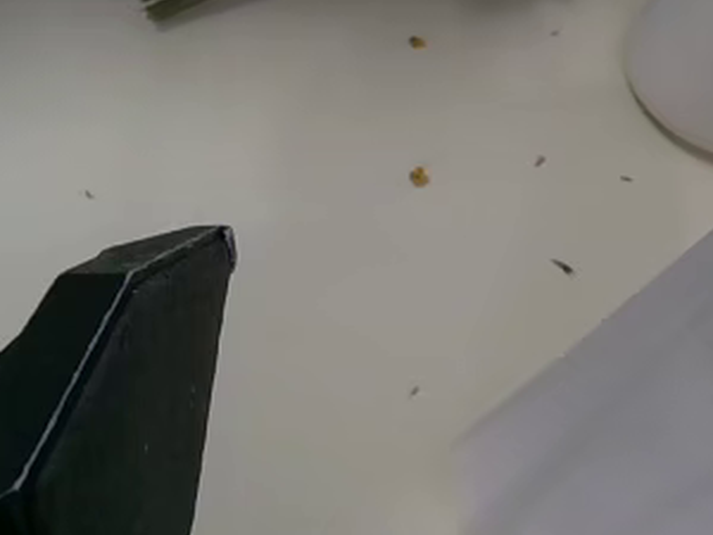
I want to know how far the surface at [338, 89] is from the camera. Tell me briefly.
That's 33.5 centimetres.
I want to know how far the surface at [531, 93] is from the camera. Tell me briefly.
That's 35.1 centimetres.
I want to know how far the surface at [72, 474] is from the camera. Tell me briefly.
That's 6.6 centimetres.
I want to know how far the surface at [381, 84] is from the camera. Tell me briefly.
That's 34.0 centimetres.
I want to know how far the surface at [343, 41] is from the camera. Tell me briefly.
That's 34.6 centimetres.
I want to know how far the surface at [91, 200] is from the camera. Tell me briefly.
That's 29.5 centimetres.
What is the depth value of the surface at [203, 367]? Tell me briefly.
It's about 9.7 centimetres away.
